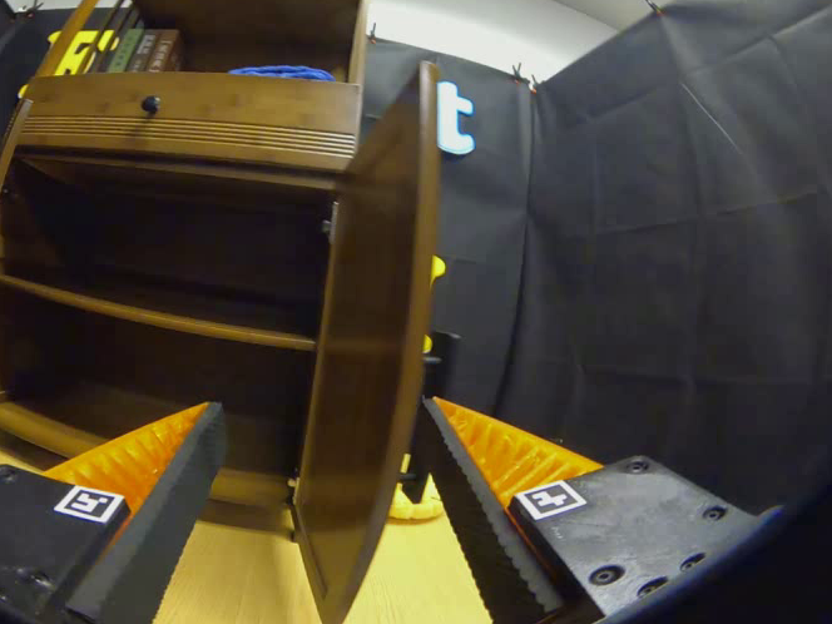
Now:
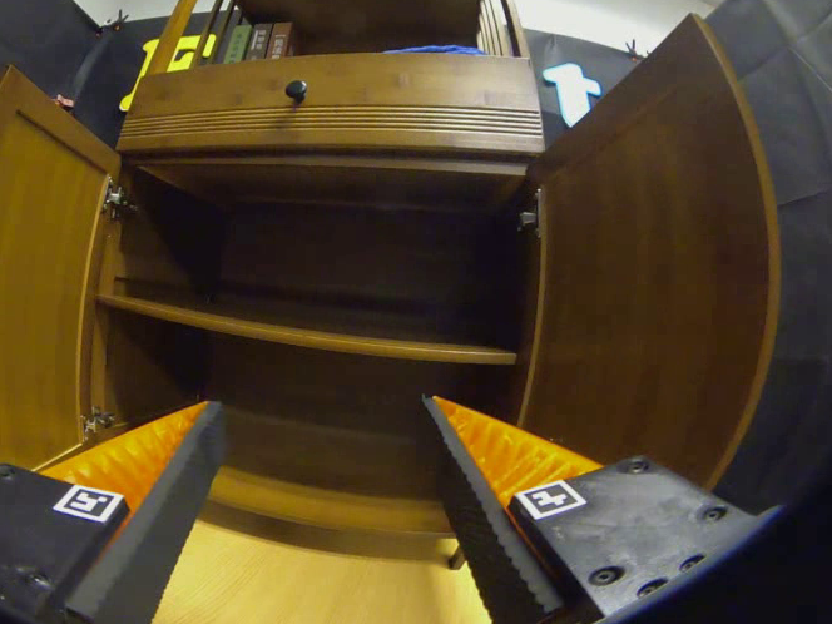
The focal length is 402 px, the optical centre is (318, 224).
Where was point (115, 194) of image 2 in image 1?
[3, 182]
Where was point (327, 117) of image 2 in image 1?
[173, 129]
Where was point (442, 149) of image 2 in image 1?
[264, 163]
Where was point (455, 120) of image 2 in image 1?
[278, 138]
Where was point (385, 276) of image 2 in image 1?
[233, 269]
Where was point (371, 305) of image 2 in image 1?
[220, 295]
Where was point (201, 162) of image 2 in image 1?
[69, 160]
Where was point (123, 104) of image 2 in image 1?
[21, 92]
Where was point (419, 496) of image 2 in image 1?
[257, 470]
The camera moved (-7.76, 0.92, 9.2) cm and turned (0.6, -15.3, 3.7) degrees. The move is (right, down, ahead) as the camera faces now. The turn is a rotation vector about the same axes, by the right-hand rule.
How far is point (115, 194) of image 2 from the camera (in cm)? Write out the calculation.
Same point in image 1: (3, 182)
Lens distortion: too large to triangulate
Estimated depth: about 52.6 cm
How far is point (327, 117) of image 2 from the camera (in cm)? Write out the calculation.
Same point in image 1: (173, 129)
Lens distortion: too large to triangulate
Estimated depth: about 46.3 cm
